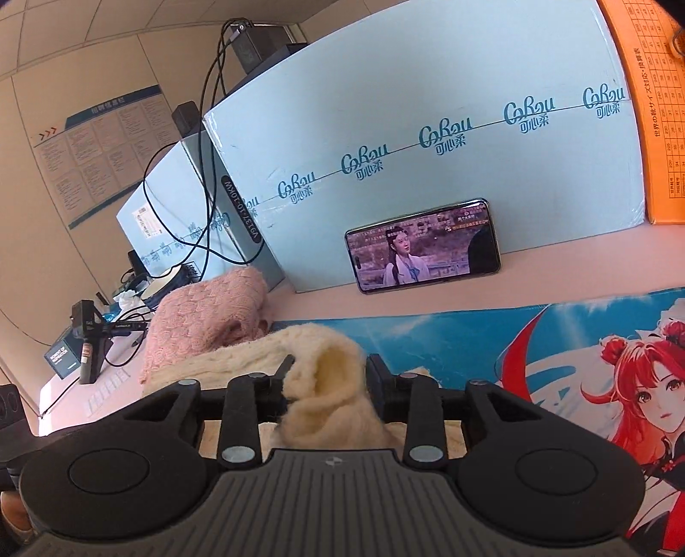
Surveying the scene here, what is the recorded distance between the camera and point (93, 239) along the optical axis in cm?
166.8

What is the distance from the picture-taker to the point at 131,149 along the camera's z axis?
6.140 ft

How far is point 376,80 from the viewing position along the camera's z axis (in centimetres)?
25.6

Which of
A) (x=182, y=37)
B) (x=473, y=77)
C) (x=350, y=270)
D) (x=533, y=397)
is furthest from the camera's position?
(x=182, y=37)

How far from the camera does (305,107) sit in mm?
295

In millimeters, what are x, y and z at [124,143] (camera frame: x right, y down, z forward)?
(-1520, -1039, 1825)

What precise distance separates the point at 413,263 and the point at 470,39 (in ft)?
0.775

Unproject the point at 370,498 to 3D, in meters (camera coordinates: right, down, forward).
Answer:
(0.006, 0.035, 0.043)

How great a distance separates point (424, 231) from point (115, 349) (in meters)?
0.721

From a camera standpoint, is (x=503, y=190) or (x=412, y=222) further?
(x=412, y=222)

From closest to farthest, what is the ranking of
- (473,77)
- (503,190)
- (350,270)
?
(473,77) < (503,190) < (350,270)

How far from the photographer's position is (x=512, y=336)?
8.36 inches

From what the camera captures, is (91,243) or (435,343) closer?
(435,343)

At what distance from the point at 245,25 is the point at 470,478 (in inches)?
19.56

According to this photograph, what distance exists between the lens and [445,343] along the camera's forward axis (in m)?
0.242

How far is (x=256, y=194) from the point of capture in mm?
378

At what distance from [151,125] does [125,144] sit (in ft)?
0.939

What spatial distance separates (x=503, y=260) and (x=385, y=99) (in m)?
0.201

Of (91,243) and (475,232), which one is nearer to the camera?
(475,232)

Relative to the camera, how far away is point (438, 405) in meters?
0.078

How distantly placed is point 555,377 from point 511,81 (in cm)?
24.6

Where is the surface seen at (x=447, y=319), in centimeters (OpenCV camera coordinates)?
(10.1, 3.0, 26.4)

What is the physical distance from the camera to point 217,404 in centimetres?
9.0
